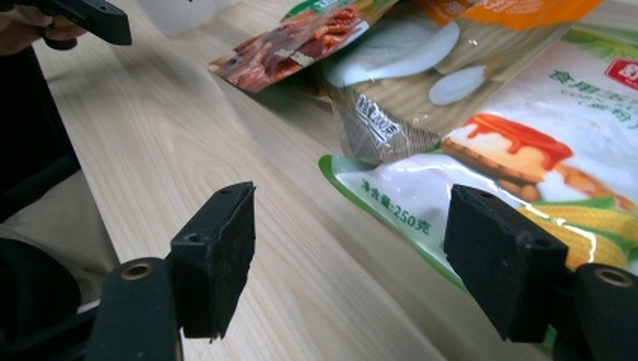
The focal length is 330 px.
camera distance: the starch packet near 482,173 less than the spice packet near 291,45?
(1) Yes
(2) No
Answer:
(1)
